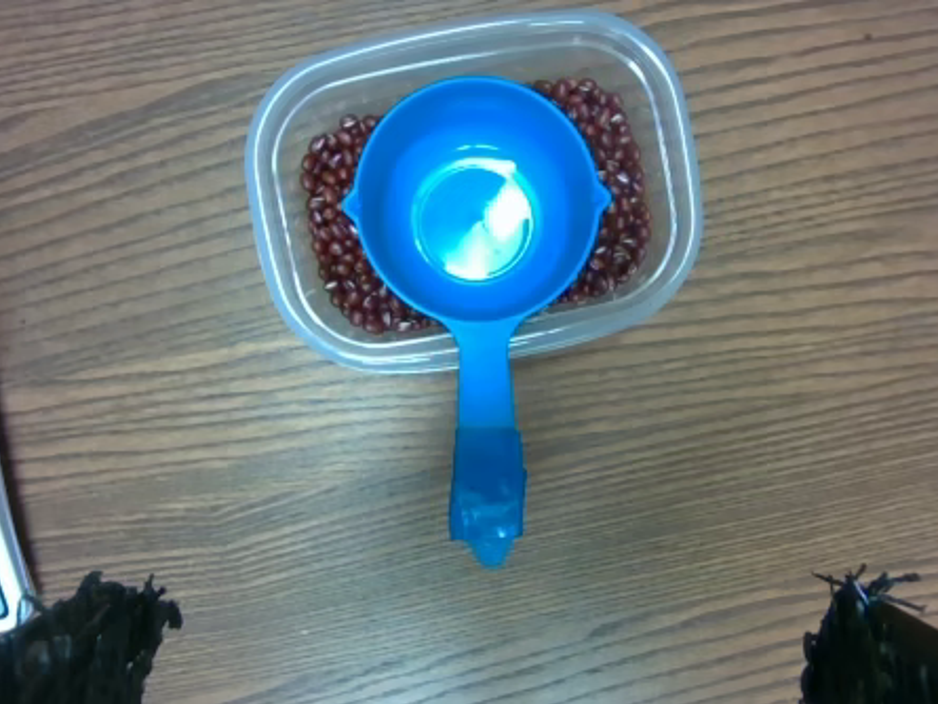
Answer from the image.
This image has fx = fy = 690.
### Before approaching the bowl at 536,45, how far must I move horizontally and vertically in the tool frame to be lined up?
0.6 inches to the right, 3.1 inches up

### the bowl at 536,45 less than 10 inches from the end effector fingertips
Yes

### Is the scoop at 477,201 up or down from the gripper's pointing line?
Up

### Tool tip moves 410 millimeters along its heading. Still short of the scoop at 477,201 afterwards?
No

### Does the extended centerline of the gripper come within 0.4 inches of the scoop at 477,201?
No

